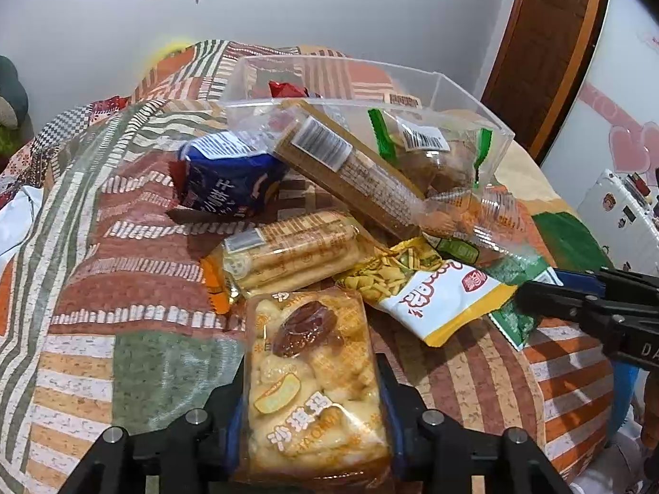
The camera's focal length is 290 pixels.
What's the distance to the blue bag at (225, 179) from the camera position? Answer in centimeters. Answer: 15.3
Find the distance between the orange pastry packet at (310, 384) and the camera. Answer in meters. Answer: 0.089
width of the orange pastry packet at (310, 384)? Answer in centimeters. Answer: 4.4
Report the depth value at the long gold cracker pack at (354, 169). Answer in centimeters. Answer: 16.2
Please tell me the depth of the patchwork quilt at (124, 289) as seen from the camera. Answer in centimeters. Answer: 14.8
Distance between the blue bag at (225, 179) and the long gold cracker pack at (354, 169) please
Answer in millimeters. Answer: 75
